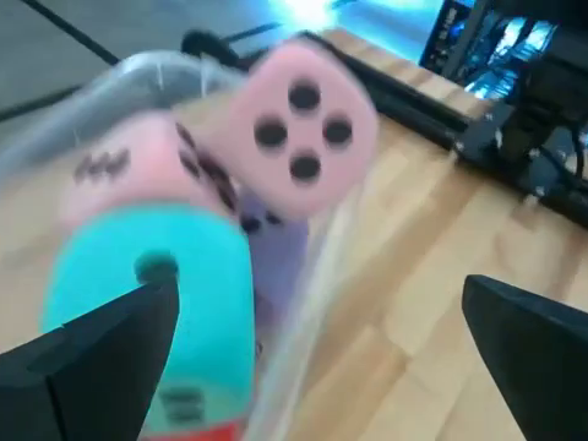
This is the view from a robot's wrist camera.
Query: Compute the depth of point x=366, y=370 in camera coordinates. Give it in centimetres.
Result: 32.0 cm
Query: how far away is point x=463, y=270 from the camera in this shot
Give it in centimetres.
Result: 41.0 cm
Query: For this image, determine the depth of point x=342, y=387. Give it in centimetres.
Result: 30.7 cm
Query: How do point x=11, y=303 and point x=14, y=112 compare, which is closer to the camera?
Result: point x=11, y=303
